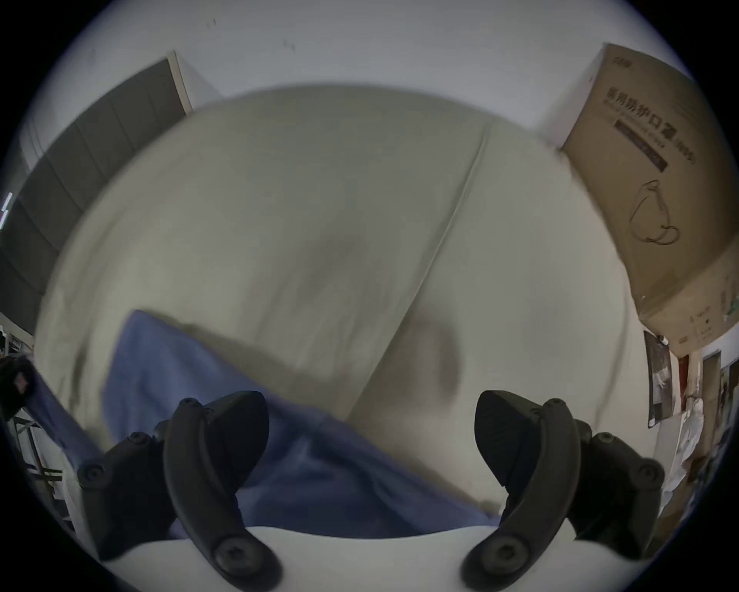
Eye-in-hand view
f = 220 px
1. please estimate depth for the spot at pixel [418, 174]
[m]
0.199 m
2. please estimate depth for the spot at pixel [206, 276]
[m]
0.142 m
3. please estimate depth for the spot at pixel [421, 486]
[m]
0.091 m
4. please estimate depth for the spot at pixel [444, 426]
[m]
0.107 m
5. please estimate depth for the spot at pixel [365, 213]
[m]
0.170 m
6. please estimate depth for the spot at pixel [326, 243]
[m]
0.156 m
